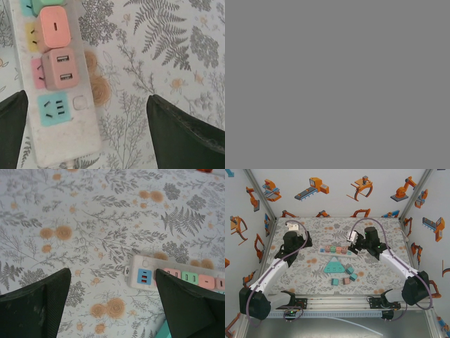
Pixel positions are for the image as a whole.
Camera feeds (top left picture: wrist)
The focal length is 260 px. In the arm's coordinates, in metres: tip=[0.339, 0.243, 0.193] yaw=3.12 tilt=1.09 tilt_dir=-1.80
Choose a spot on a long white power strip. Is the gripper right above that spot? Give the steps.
Long white power strip: pixel (69, 136)
Where the gripper would land: (38, 106)
Error right in the image ≈ 0.036 m
Error up in the image ≈ -0.033 m
Image right, in the arm's axes = (cos(yaw), sin(yaw)) = (cos(3.12), sin(3.12)) = (-1.000, 0.022)
Image up, in the arm's axes = (-sin(yaw), cos(yaw)) = (-0.022, -1.000)
Move = error right × image right + error up × image up = 0.036 × (-1.000, 0.022) + (-0.033) × (-0.022, -1.000) = (-0.035, 0.034) m
New position = tip + move = (0.339, 0.243) + (-0.035, 0.034) = (0.304, 0.277) m
Distance to move = √((-0.035)² + 0.034²) = 0.049 m
Lined up (within 0.02 m)? 0.049 ≥ 0.02, so no
